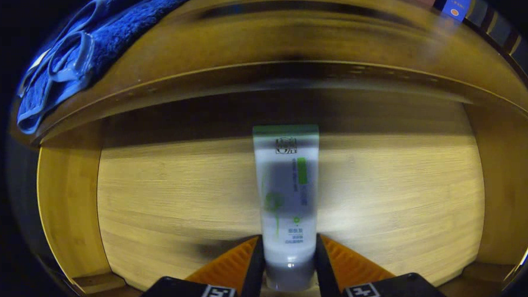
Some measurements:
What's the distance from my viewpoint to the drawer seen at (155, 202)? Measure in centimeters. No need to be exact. It's roughly 12 cm from the lens.
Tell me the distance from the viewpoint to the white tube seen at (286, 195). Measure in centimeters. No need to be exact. Close to 10 cm.
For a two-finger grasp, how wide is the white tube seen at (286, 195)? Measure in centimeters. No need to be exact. Approximately 3 cm.
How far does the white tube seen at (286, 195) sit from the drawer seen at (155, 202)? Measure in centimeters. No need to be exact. About 11 cm, straight-line.
